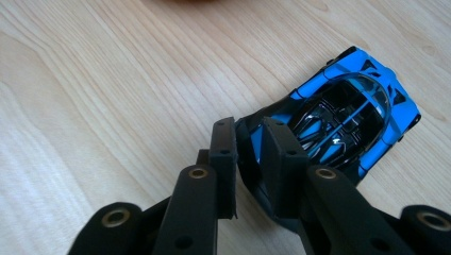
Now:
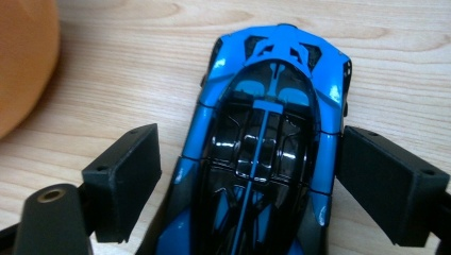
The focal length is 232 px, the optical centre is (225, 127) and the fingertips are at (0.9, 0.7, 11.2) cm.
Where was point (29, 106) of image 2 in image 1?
out of view
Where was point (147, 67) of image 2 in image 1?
[288, 27]
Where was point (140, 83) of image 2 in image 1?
[279, 33]
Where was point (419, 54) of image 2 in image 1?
out of view
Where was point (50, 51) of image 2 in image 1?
out of view
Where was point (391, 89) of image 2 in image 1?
[427, 152]
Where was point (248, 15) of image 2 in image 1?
[366, 46]
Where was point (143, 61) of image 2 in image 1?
[288, 23]
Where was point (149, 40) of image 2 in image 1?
[298, 14]
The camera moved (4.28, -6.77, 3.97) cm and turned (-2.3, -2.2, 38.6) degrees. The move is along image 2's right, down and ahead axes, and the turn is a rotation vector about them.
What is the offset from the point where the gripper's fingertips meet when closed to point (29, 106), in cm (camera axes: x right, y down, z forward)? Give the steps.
Same point in image 1: out of view, so can't triangulate
Estimated depth ≈ 11.9 cm
Right of the camera = (x - centre x) · depth / focal length = (29 - 225) · 11.9 / 232 = -10.1 cm
Down from the camera = (y - centre y) · depth / focal length = (106 - 127) · 11.9 / 232 = -1.1 cm
Offset = (right, down, depth) - fingertips = (-10.1, -1.1, 11.9) - (0.9, 0.7, 11.2) = (-11.0, -1.8, 0.7) cm
Between the fingers? no
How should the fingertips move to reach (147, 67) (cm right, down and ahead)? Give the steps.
Same point in image 1: (288, 27)
Lens distortion: small
Without the rotation = (288, 27) rotated by (2.3, 2.2, -38.6) degrees = (217, -5)
Disparity in y = -5 - 67 = -72 px
Pixels from centre = -5 - 127 = -132 px
Depth = (focal length · move down - pixels from centre · move ahead) / disparity = (232 · (-6.77) - (-132) · 3.97) / (-72) = (-1570.64 - (-524.04)) / (-72) = -1046.6 / (-72) = 14.5 cm
Right of the camera = (x - centre x) · depth / focal length = (147 - 225) · 14.5 / 232 = -4.9 cm
Down from the camera = (y - centre y) · depth / focal length = (67 - 127) · 14.5 / 232 = -3.8 cm
Offset = (right, down, depth) - fingertips = (-4.9, -3.8, 14.5) - (0.9, 0.7, 11.2) = (-5.8, -4.5, 3.3) cm
Between the fingers? no
